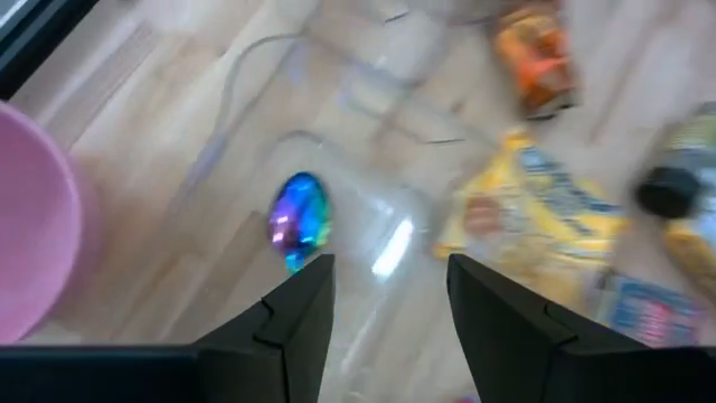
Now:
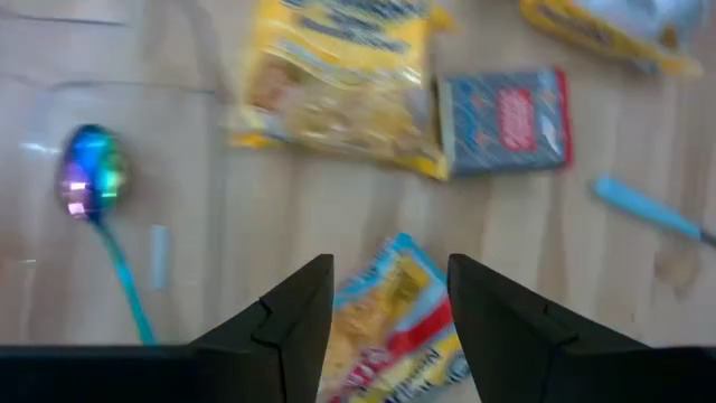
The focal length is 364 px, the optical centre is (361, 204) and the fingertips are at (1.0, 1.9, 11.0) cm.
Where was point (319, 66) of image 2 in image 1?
[524, 223]
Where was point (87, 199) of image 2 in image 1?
[288, 230]
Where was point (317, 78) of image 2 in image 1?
[519, 232]
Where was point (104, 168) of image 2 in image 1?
[310, 214]
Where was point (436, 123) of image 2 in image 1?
[595, 305]
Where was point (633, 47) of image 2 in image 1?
out of view
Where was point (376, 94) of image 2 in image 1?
[559, 261]
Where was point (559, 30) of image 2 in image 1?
[689, 263]
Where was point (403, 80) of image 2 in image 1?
[583, 258]
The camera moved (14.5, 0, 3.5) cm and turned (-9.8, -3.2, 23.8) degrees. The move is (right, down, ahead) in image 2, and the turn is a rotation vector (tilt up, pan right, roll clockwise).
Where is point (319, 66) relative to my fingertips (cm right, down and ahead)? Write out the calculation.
Same point in image 1: (524, 223)
Lens distortion: small
Corrected for the turn = (524, 223) rotated by (9.8, 3.2, -23.8) degrees = (533, 87)
Shift in x = 533 - 319 = 214 px
Pixels from centre = 533 - 361 = 172 px
Depth = (focal length * move right - pixels from centre * move ahead) / shift = (364 * 14.5 - 172 * 3.5) / 214 = (5278 - 602) / 214 = 4676 / 214 = 21.9 cm
Right of the camera = (x - centre x) * depth / focal length = (319 - 361) * 21.9 / 364 = -2.5 cm
Down from the camera = (y - centre y) * depth / focal length = (66 - 204) * 21.9 / 364 = -8.3 cm
From the fingertips = (right, down, depth) - fingertips = (-2.5, -8.3, 21.9) - (1.0, 1.9, 11.0) = (-3.5, -10.2, 10.9) cm
Would closing now pinch that exact spot? no
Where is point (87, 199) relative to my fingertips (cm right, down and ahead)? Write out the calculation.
Same point in image 1: (288, 230)
Lens distortion: small
Corrected for the turn = (288, 230) rotated by (9.8, 3.2, -23.8) degrees = (312, 192)
Shift in x = 312 - 87 = 225 px
Pixels from centre = 312 - 361 = -49 px
Depth = (focal length * move right - pixels from centre * move ahead) / shift = (364 * 14.5 - (-49) * 3.5) / 225 = (5278 - (-171.5)) / 225 = 5449.5 / 225 = 24.2 cm
Right of the camera ~ -18.4 cm
Down from the camera ~ -0.3 cm
From the fingertips = (right, down, depth) - fingertips = (-18.4, -0.3, 24.2) - (1.0, 1.9, 11.0) = (-19.4, -2.2, 13.2) cm
Would closing now pinch that exact spot? no
